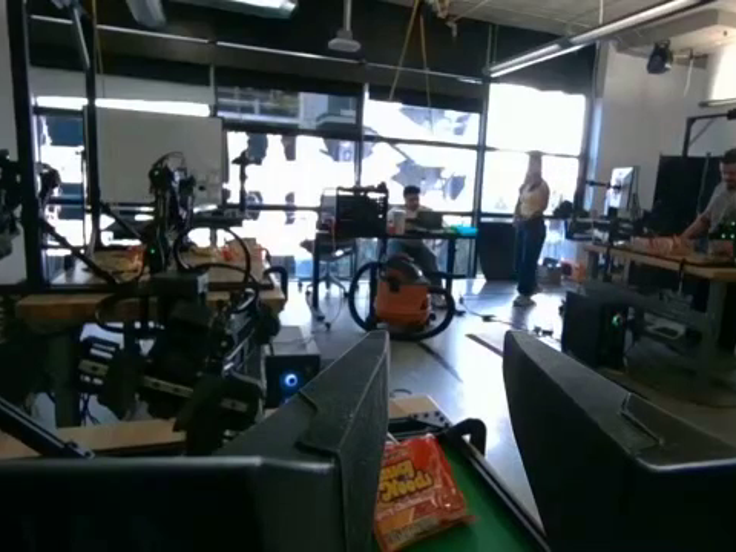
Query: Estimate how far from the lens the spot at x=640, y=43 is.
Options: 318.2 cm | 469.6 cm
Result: 469.6 cm
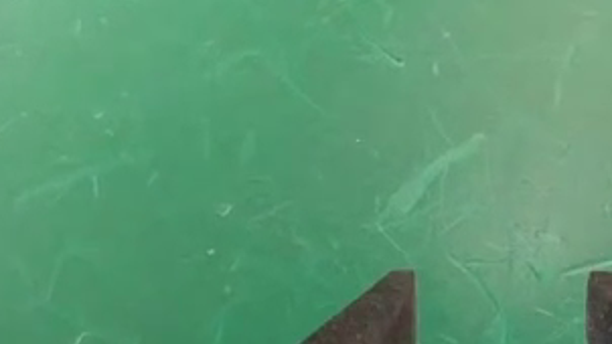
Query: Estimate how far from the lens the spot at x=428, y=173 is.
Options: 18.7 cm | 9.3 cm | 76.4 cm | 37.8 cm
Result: 18.7 cm
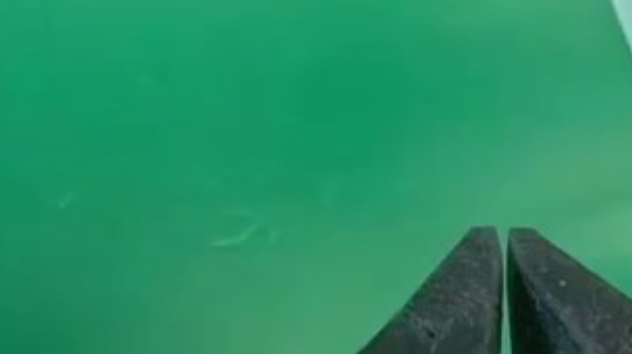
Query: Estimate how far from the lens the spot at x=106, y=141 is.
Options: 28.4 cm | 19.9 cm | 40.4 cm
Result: 19.9 cm
